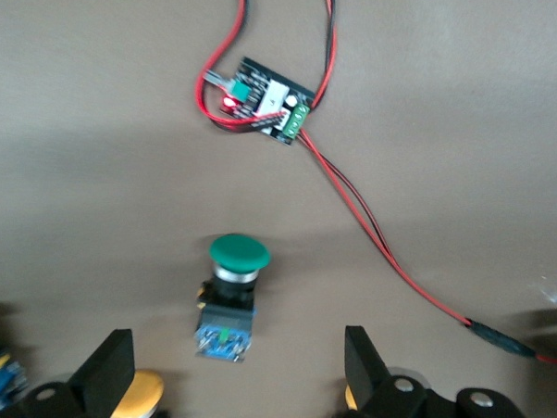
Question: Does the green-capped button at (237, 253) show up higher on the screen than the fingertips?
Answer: yes

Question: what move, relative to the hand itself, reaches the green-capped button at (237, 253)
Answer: left: 0.006 metres, up: 0.023 metres, forward: 0.063 metres

